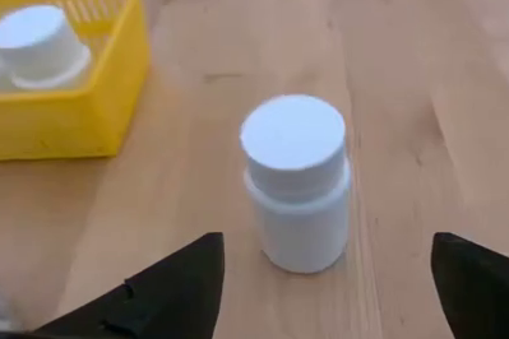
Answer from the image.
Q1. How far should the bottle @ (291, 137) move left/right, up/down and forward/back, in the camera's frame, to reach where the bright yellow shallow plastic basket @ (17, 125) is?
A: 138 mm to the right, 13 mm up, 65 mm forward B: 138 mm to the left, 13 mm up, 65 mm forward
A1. B

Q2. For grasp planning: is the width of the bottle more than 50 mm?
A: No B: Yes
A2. A

